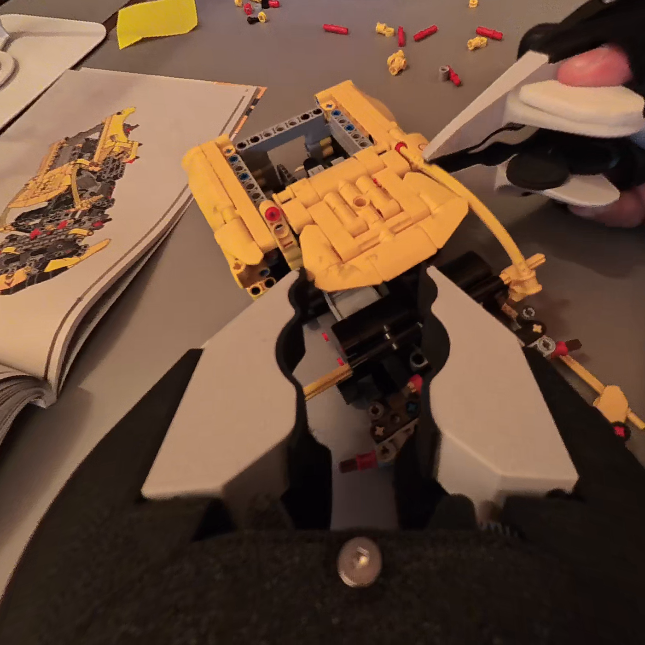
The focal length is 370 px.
Q: For point 8,142 and the thin yellow flex rod at pixel 493,225, how much farther from the camera is the first?
A: 58.6 centimetres B: 9.9 centimetres C: 32.4 centimetres D: 17.9 centimetres
A: D
Q: Need depth of the open instruction booklet at pixel 70,196 from the camera.
A: 27.8 centimetres B: 60.8 centimetres
A: A
Q: Compute the depth of the half-built yellow Lego car at pixel 357,216 in camera coordinates.
A: 14.6 centimetres B: 55.0 centimetres C: 28.3 centimetres
A: A
Q: Straight-line distance, the half-built yellow Lego car at pixel 357,216 to point 386,71?
A: 13.2 centimetres B: 22.0 centimetres
A: B
Q: Is point 297,125 farther from the camera than point 10,95, or is it the other way around?
A: point 10,95 B: point 297,125
A: A
Q: How far off is point 531,483 from whoever took this picture?
A: 10.9 centimetres B: 6.1 centimetres
A: B
Q: Find the depth of point 386,71.
A: 28.8 centimetres B: 48.7 centimetres
A: A
